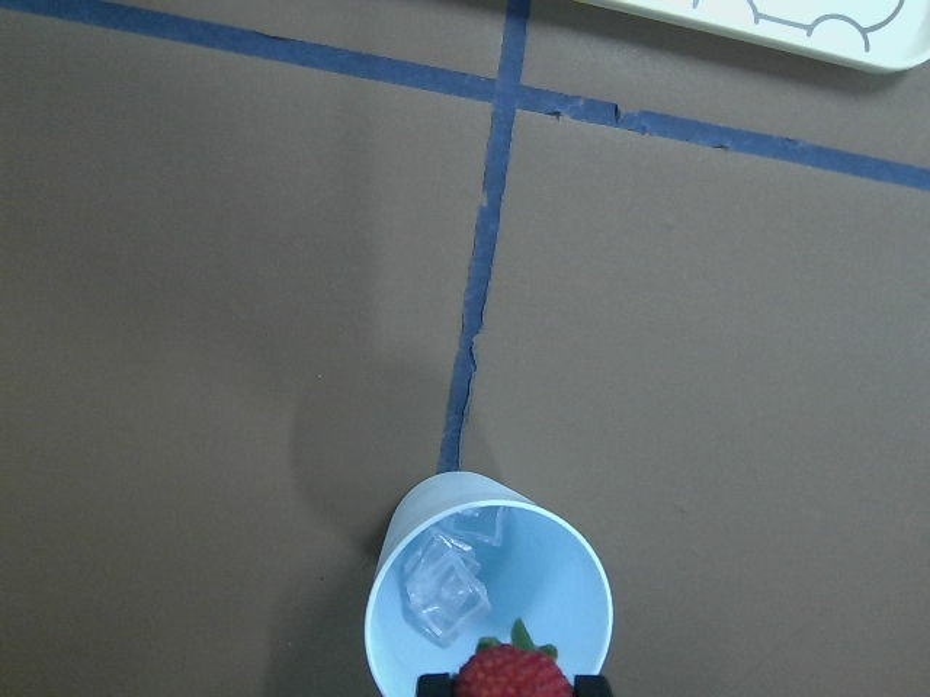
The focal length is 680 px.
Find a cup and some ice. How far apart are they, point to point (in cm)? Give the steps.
Cup: pixel (544, 577), depth: about 25.5 cm
Ice: pixel (446, 594), depth: about 27.0 cm
Offset in the image plane: about 3.9 cm
Depth offset = 27.0 - 25.5 = 1.5 cm
Straight-line distance = sqrt(offset in the image plane^2 + depth offset^2) = sqrt(3.9^2 + 1.5^2) = 4.2 cm
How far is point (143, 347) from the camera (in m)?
0.263
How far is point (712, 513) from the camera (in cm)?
30.3
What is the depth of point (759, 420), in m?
0.303
